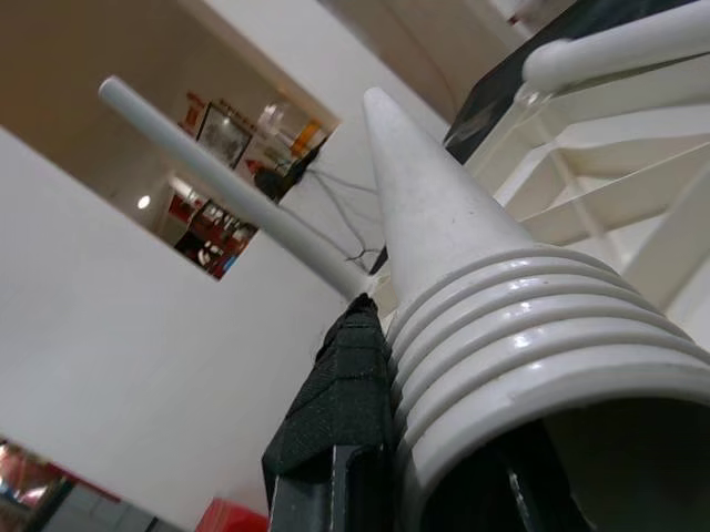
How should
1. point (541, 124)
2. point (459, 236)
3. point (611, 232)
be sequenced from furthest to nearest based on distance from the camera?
1. point (541, 124)
2. point (611, 232)
3. point (459, 236)

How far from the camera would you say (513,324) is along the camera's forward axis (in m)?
0.067

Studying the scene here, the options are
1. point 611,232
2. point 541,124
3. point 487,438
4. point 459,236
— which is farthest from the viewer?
point 541,124

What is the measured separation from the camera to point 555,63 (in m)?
0.387

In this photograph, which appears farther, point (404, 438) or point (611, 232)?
point (611, 232)

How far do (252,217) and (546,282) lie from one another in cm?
48.6

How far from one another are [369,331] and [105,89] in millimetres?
540

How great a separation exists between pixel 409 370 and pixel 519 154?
0.412m

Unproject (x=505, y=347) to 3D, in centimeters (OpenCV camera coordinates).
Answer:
(2.3, 1.3, 6.6)

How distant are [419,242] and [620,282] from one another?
40 millimetres

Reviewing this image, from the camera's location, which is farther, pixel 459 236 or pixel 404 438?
pixel 459 236

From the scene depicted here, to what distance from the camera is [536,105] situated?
420 mm

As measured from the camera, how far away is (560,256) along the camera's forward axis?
0.243 feet

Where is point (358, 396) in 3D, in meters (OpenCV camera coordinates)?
(0.002, 0.019, 0.064)

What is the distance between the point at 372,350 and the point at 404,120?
11.1 cm

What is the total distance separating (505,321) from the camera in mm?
67

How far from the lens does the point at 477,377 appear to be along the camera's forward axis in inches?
2.54

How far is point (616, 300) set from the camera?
0.072 meters

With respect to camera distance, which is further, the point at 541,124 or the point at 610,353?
the point at 541,124

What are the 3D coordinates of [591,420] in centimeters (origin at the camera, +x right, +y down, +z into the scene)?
(5.0, 3.2, 9.0)

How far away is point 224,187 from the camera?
0.517 meters

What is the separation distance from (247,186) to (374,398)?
0.491 metres

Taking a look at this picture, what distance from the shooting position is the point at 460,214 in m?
0.099
